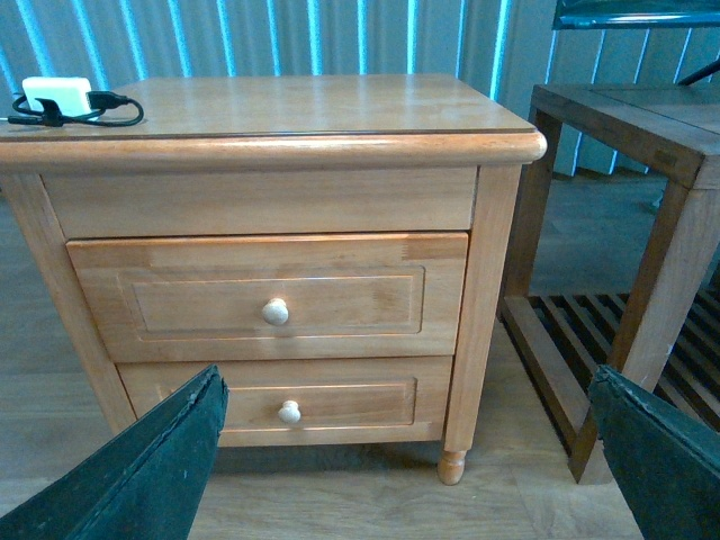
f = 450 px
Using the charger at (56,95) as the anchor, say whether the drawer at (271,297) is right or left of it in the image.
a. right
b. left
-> a.
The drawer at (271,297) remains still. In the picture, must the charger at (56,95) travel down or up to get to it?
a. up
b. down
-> b.
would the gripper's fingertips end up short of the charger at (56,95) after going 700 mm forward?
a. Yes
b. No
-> b.
